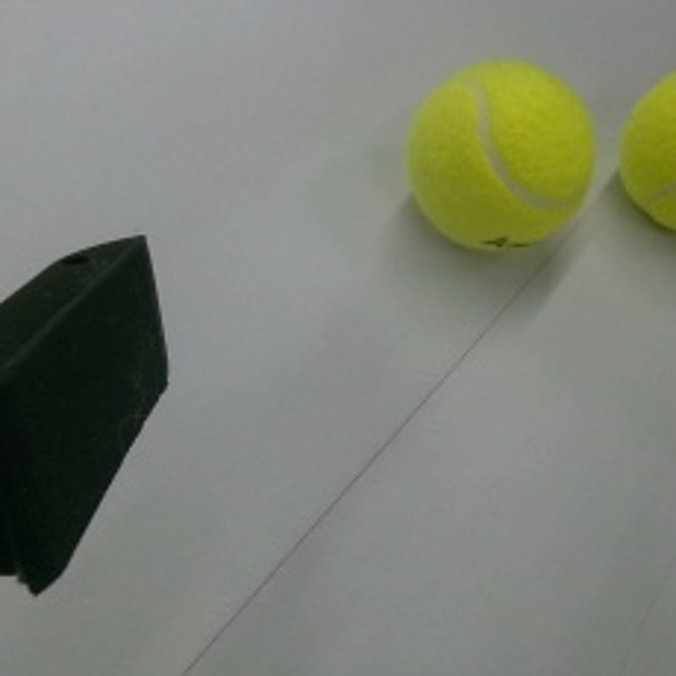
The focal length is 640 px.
gripper opening for the tennis ball @ (504, 139): 0.06 metres
the tennis ball @ (504, 139) depth estimate: 0.20 metres
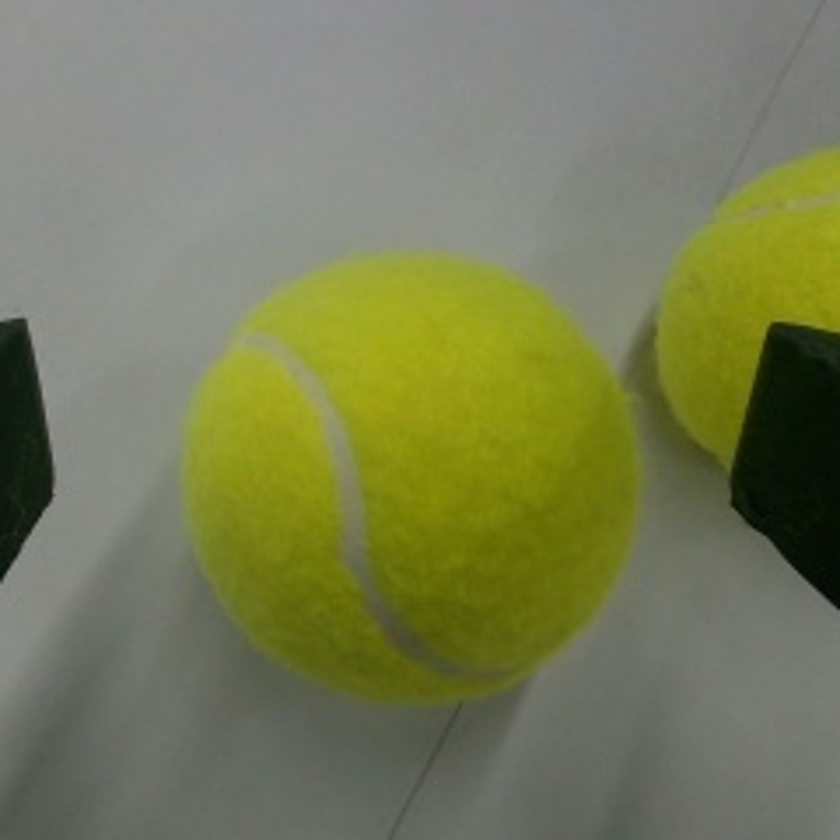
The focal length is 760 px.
the tennis ball @ (411, 456) depth estimate: 0.09 metres
